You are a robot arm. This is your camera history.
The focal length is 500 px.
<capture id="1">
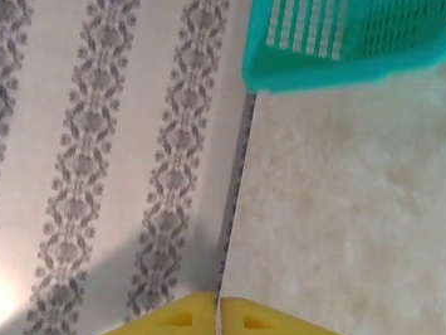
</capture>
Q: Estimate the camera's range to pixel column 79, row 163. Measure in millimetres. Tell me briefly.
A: Approximately 669 mm.
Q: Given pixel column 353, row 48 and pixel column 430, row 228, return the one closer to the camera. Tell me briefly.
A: Going with pixel column 430, row 228.
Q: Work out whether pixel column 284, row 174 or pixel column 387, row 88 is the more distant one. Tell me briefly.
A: That's pixel column 284, row 174.
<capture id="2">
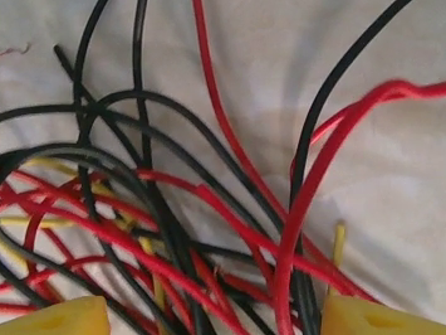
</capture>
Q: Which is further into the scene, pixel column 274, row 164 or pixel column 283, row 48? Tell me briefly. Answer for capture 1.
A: Pixel column 274, row 164 is further.
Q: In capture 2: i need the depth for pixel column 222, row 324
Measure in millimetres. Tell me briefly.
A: I'd say 188 mm.
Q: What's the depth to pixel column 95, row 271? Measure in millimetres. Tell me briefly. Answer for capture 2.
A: That's 197 mm.
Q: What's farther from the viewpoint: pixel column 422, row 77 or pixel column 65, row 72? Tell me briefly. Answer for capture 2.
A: That's pixel column 65, row 72.
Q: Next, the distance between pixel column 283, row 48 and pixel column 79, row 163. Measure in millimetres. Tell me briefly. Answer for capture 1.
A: Roughly 338 mm in a straight line.
